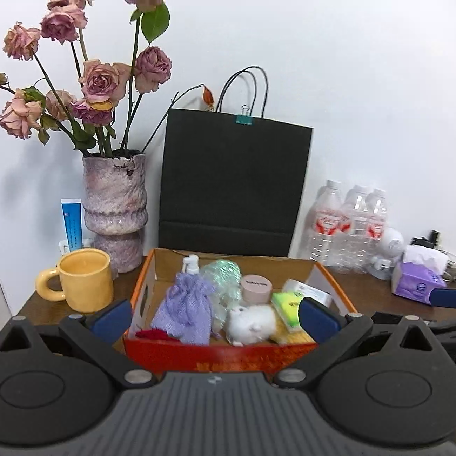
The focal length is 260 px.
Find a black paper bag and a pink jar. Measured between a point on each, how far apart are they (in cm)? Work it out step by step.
Black paper bag: at (232, 182), depth ≈ 44.3 cm
Pink jar: at (254, 286), depth ≈ 43.3 cm
Offset in the image plane ≈ 18.0 cm
Depth offset = 44.3 - 43.3 = 1.0 cm
Straight-line distance = sqrt(offset in the image plane^2 + depth offset^2) = sqrt(18.0^2 + 1.0^2) = 18.0 cm
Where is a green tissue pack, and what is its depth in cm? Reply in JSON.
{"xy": [284, 305], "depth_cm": 34.6}
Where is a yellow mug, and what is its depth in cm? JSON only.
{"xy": [85, 281], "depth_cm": 36.9}
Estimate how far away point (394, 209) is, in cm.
59.9
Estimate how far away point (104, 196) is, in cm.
43.4
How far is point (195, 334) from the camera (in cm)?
32.7
